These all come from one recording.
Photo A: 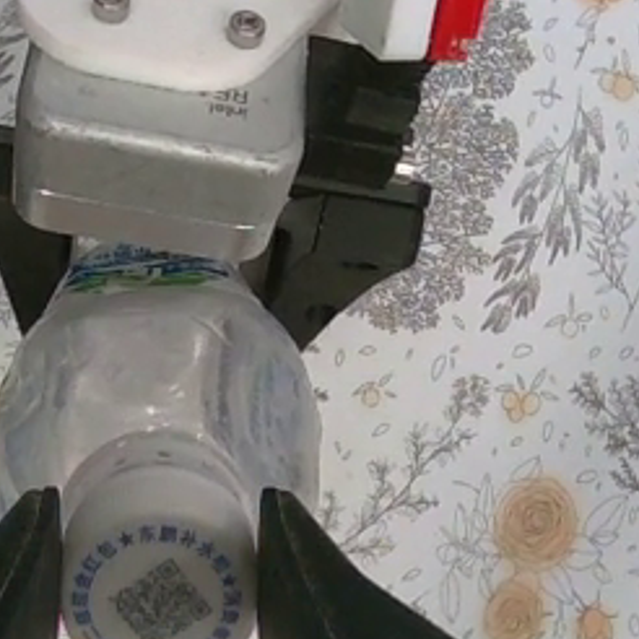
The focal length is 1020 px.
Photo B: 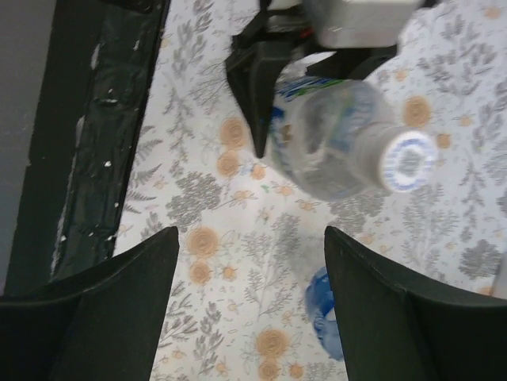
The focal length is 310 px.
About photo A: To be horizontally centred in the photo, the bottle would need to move right.
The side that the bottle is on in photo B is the right.
